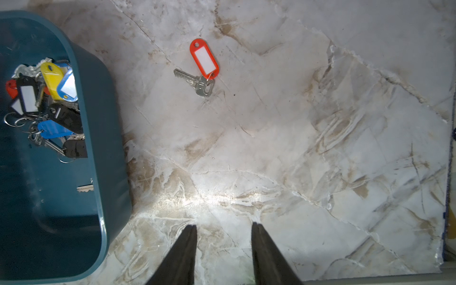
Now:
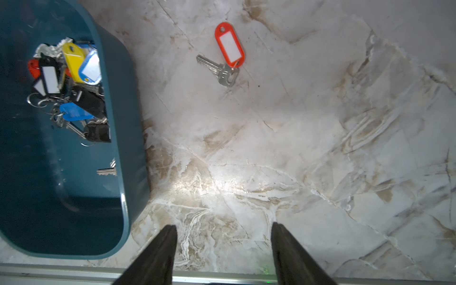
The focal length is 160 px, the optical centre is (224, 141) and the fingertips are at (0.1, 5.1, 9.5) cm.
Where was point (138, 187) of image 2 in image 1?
[118, 200]
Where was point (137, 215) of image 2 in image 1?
[119, 231]
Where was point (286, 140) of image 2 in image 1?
[264, 144]
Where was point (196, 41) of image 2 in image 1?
[172, 56]
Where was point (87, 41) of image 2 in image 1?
[66, 60]
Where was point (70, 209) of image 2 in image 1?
[48, 230]
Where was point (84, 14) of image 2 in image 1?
[60, 35]
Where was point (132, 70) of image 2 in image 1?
[112, 85]
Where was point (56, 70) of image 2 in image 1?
[35, 89]
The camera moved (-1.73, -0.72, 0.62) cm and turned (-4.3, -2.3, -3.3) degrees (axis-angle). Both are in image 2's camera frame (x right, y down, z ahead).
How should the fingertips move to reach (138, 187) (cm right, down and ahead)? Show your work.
Match in image 1: (118, 200)
Lens distortion: small
Corrected for the turn = (118, 200) rotated by (4.3, 2.3, 3.3) degrees = (127, 180)
Disparity in x = 127 - 138 = -11 px
Pixels from centre = 127 - 224 = -97 px
Depth = (focal length · move right - pixels from centre · move ahead) / disparity = (160 · (-1.73) - (-97) · 0.62) / (-11) = (-276.8 - (-60.14)) / (-11) = -216.66 / (-11) = 19.7 cm
Right of the camera ≈ -10.7 cm
Down from the camera ≈ 5.2 cm
Offset = (right, down, depth) - fingertips = (-10.7, 5.2, 19.7) - (0.1, 5.1, 9.5) = (-10.8, 0.1, 10.2) cm
Between the fingers? no
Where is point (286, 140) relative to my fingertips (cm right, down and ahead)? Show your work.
Match in image 1: (264, 144)
Lens distortion: small
Corrected for the turn = (264, 144) rotated by (4.3, 2.3, 3.3) degrees = (271, 134)
Disparity in x = 271 - 286 = -15 px
Pixels from centre = 271 - 224 = 47 px
Depth = (focal length · move right - pixels from centre · move ahead) / disparity = (160 · (-1.73) - 47 · 0.62) / (-15) = (-276.8 - 29.14) / (-15) = -305.94 / (-15) = 20.4 cm
Right of the camera = (x - centre x) · depth / focal length = (286 - 224) · 20.4 / 160 = 7.9 cm
Down from the camera = (y - centre y) · depth / focal length = (140 - 141) · 20.4 / 160 = -0.1 cm
Offset = (right, down, depth) - fingertips = (7.9, -0.1, 20.4) - (0.1, 5.1, 9.5) = (7.8, -5.2, 10.9) cm
Between the fingers? no
